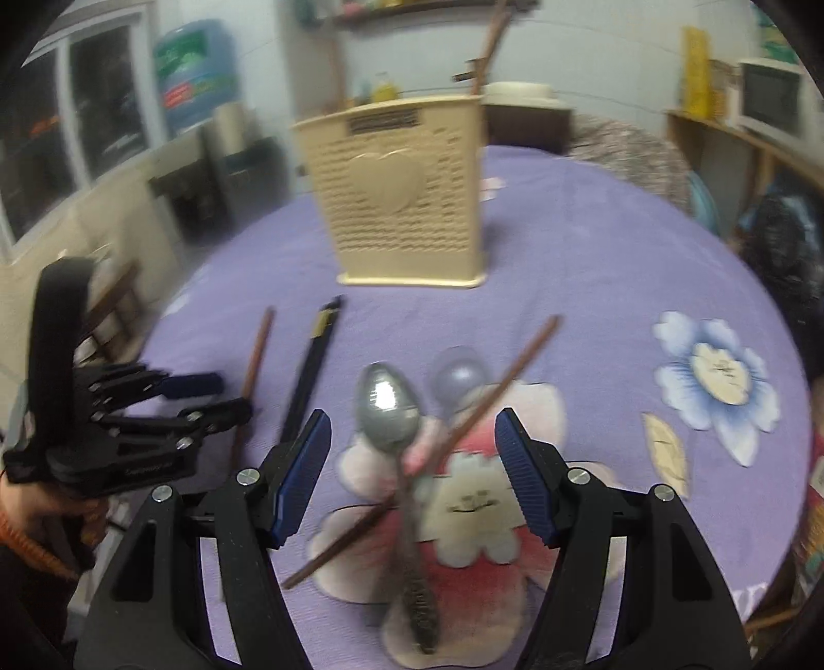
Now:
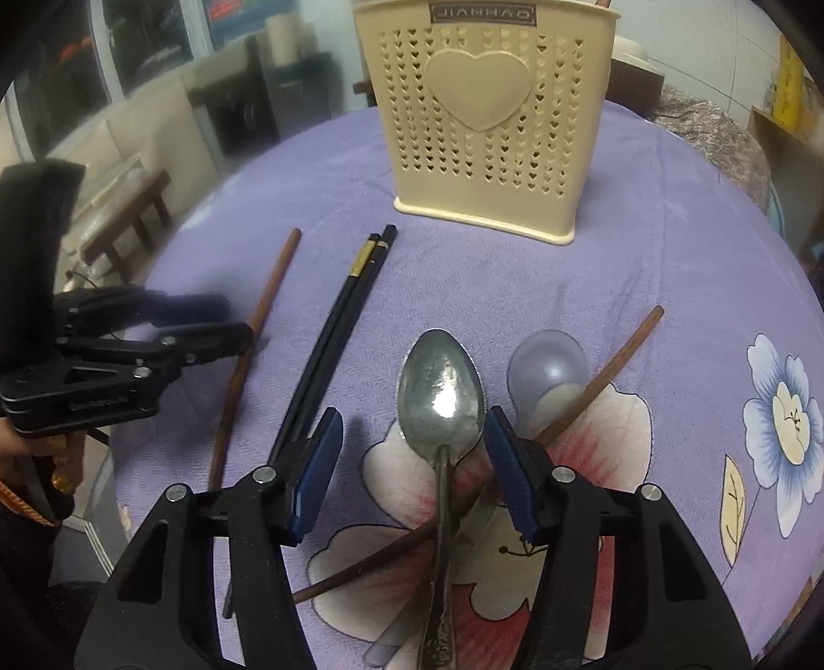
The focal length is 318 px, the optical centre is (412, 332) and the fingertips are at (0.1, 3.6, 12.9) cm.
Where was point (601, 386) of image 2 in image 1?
[509, 383]
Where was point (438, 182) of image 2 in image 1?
[369, 257]
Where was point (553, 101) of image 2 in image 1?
[443, 181]
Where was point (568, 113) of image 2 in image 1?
[455, 188]
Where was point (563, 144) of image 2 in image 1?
[456, 211]
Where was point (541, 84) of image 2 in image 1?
[431, 170]
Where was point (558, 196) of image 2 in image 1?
[461, 251]
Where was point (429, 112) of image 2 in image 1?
[353, 204]
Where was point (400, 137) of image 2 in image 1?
[335, 227]
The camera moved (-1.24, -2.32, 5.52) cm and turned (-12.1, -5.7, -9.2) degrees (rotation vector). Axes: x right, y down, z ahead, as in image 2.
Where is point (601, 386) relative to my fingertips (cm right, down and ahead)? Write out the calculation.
In image 1: (509, 383)
Lens distortion: too large to triangulate
Depth ≈ 12.7 cm
Right of the camera ≈ 8.8 cm
Down from the camera ≈ 2.5 cm
From the fingertips = (right, down, depth) - fingertips = (8.8, 2.5, 12.7) - (0.1, 3.6, 12.9) = (8.7, -1.1, -0.2) cm
Between the fingers? no
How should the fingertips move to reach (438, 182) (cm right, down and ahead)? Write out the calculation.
In image 1: (369, 257)
Lens distortion: too large to triangulate
Depth ≈ 19.1 cm
Right of the camera ≈ 1.6 cm
Down from the camera ≈ -9.8 cm
From the fingertips = (right, down, depth) - fingertips = (1.6, -9.8, 19.1) - (0.1, 3.6, 12.9) = (1.5, -13.4, 6.2) cm
Between the fingers? no
